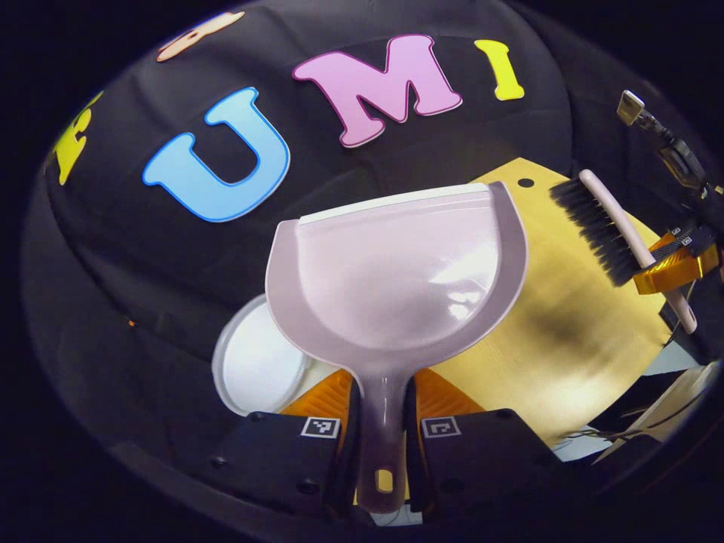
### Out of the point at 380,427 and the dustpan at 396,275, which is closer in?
point at 380,427

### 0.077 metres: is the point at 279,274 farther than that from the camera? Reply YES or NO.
YES

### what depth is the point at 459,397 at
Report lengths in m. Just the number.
0.089

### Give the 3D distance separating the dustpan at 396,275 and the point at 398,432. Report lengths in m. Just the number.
0.107

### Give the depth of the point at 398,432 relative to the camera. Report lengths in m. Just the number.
0.093

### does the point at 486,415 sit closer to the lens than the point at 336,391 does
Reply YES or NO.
YES

